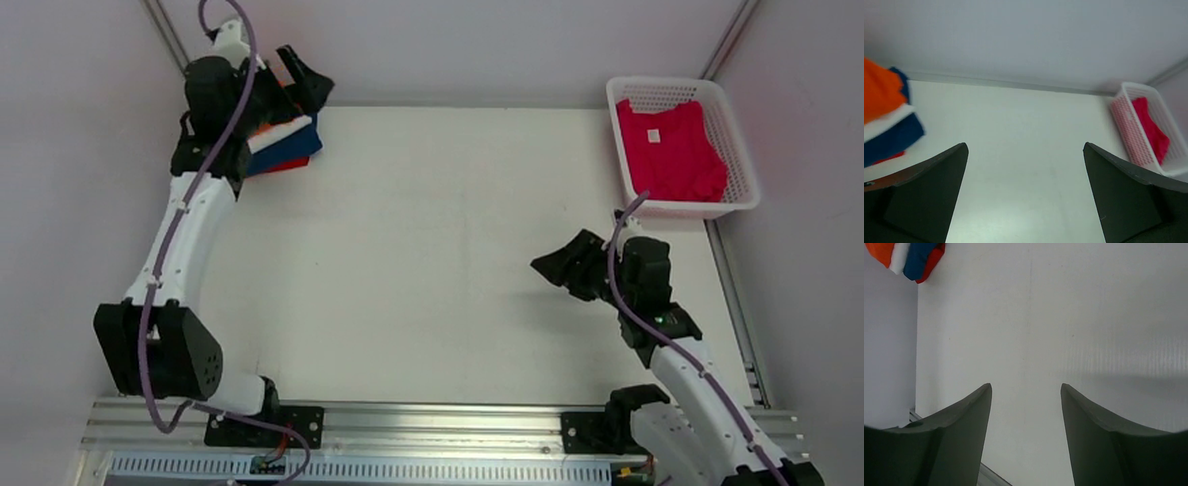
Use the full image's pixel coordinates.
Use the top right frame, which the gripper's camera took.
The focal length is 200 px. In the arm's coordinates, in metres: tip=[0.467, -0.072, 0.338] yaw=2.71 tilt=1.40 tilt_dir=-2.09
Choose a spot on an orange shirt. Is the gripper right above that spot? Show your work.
Orange shirt: pixel (879, 96)
Going straight down, the gripper lands at: (950, 202)
Error right in the picture ≈ -0.144 m
Error up in the picture ≈ 0.129 m
Picture right, in the arm's axes = (cos(yaw), sin(yaw)) = (cos(2.71), sin(2.71)) = (-0.908, 0.418)
Picture up, in the arm's axes = (-sin(yaw), cos(yaw)) = (-0.418, -0.908)
Move = error right · picture right + error up · picture up = -0.144 · (-0.908, 0.418) + 0.129 · (-0.418, -0.908) = (0.077, -0.177) m
New position = tip + move = (0.467, -0.072) + (0.077, -0.177) = (0.544, -0.249) m
Length of the move = √(0.077² + (-0.177)²) = 0.193 m
Lined up (within 0.02 m)? 0.193 ≥ 0.02, so no
